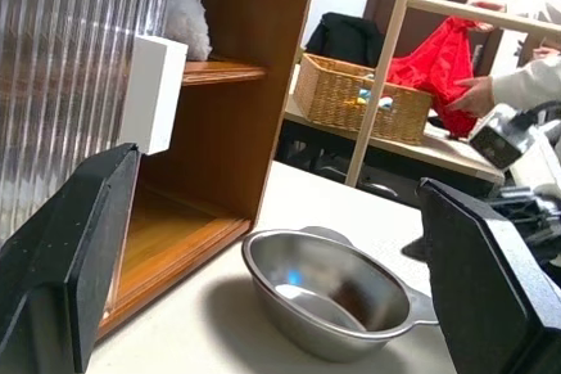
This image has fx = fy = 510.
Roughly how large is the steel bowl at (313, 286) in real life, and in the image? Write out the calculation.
Physical size ≈ 13.6 cm
Opposite edges: (244, 239), (390, 340)
Apparent size = √((390 − 244)² + (340 − 239)²) = 178 px
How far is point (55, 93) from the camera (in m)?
0.226
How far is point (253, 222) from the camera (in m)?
0.526
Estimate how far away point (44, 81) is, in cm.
21.8
